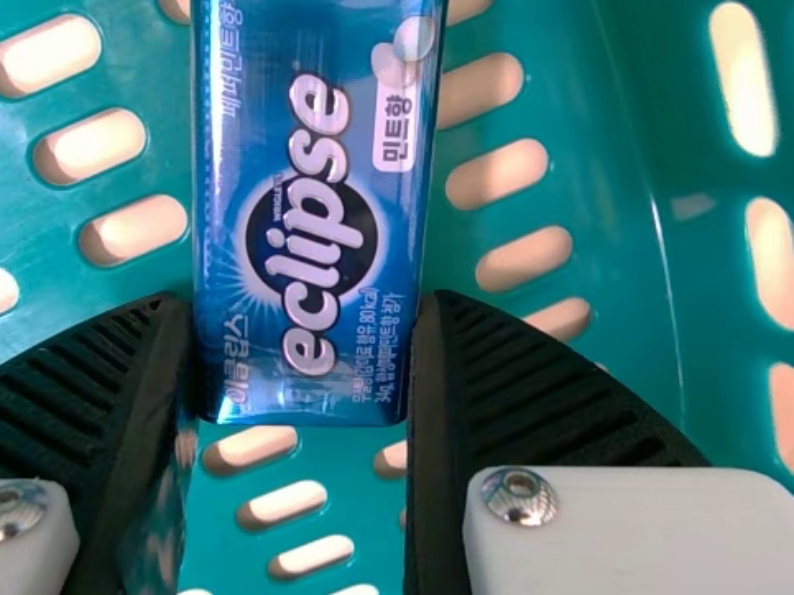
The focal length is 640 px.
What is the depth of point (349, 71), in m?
0.098
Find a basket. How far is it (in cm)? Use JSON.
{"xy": [651, 189], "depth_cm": 13.7}
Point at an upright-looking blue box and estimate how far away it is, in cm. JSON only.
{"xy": [316, 61], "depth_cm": 9.8}
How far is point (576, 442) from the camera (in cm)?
8.3
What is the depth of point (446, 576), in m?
0.064
